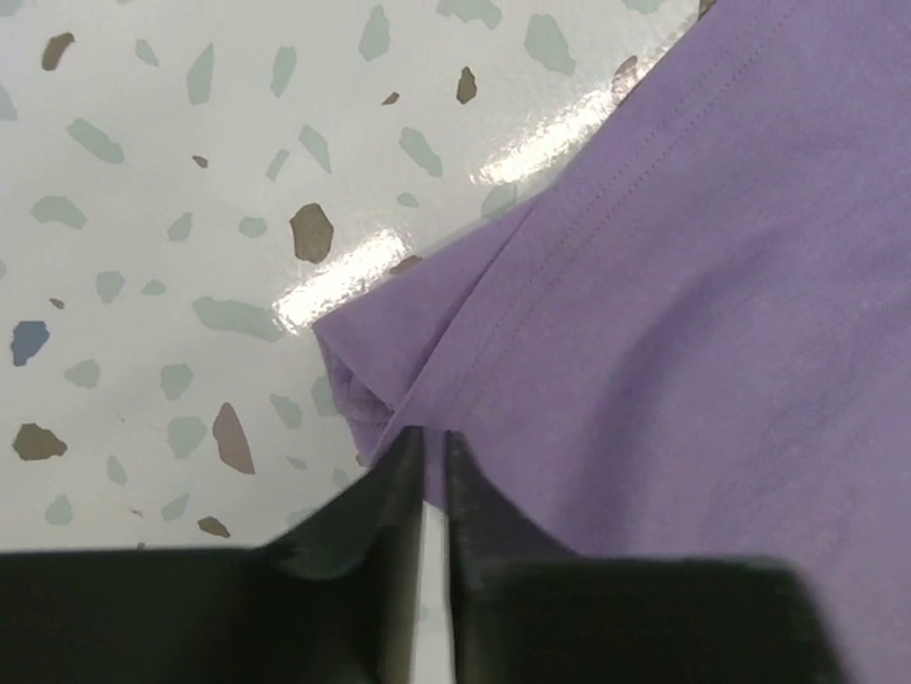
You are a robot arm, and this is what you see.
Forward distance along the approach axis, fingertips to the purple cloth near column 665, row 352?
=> about 3.2 cm
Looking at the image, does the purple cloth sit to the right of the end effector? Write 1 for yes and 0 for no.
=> 1
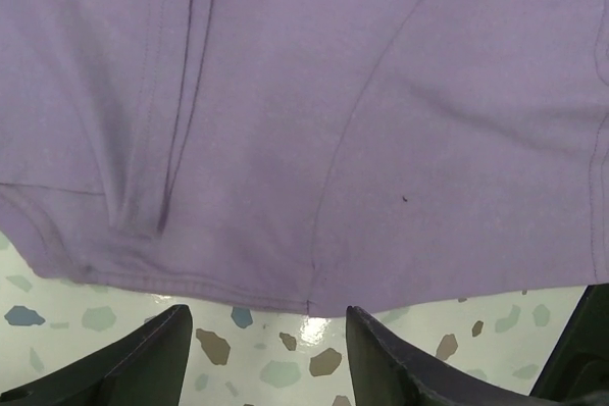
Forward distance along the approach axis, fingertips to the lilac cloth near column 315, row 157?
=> about 10.0 cm
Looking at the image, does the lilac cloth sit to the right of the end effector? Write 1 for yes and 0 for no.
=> 1
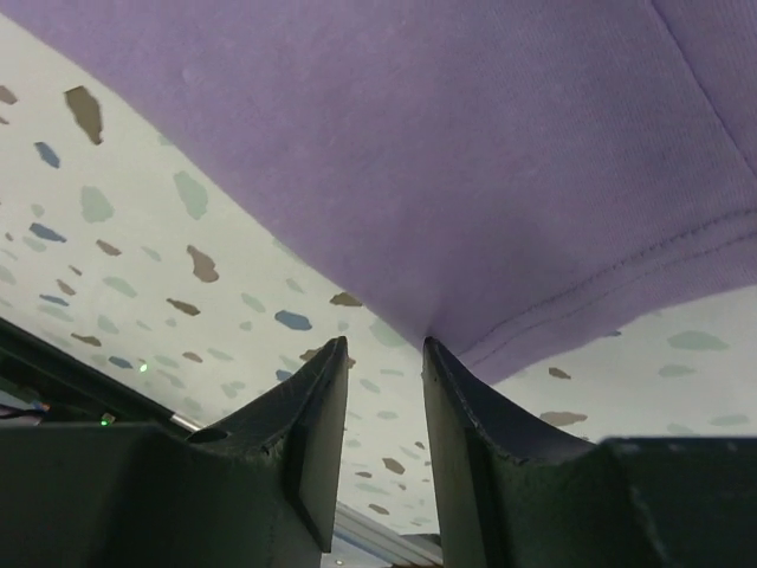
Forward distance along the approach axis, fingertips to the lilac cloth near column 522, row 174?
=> about 1.3 cm
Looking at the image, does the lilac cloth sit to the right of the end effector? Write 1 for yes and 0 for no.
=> 1
